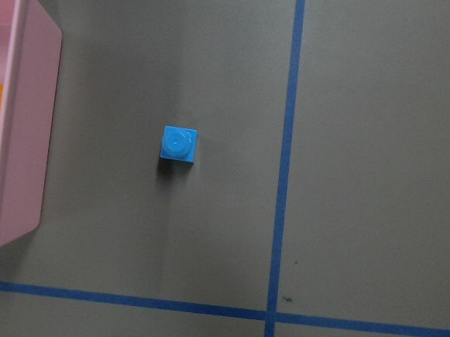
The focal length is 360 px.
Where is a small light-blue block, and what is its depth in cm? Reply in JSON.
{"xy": [179, 140], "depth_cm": 32.5}
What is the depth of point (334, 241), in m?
0.369
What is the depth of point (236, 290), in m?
0.370
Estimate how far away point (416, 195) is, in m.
0.368
